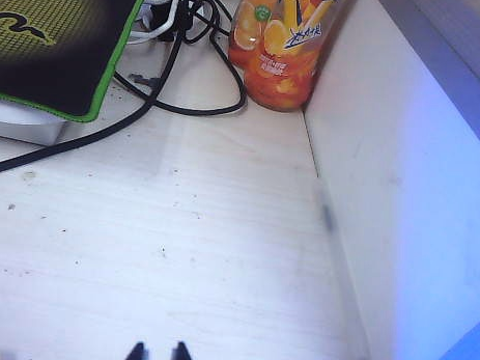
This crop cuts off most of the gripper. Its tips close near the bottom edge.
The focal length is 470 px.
Does the end effector need a leftward or rightward shift to align with the bottle located at (256, 5)?
A: left
B: right
B: right
Along the approach direction, how far must the gripper still advance to reach the bottle located at (256, 5)?
A: 1428 millimeters
B: 762 millimeters
C: 2677 millimeters
D: 407 millimeters
D: 407 millimeters
